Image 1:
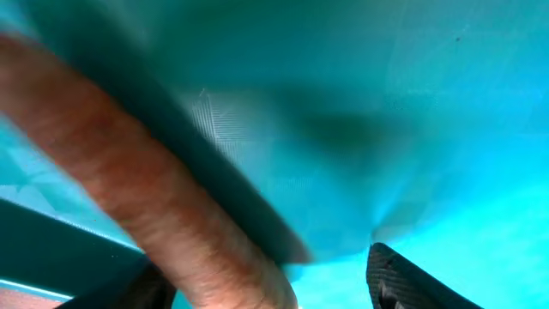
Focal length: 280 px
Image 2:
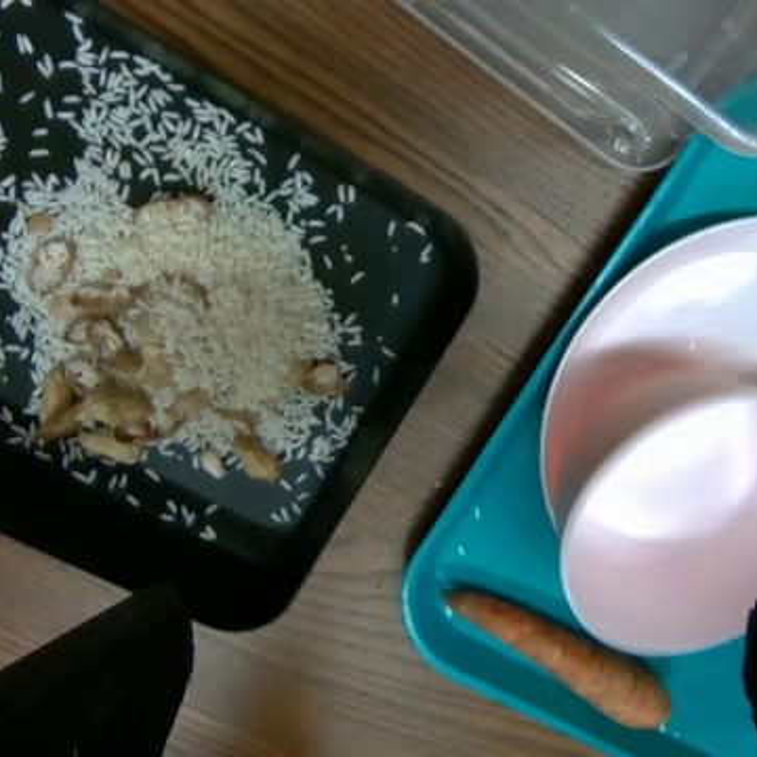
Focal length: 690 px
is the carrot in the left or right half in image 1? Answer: left
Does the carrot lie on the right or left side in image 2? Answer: right
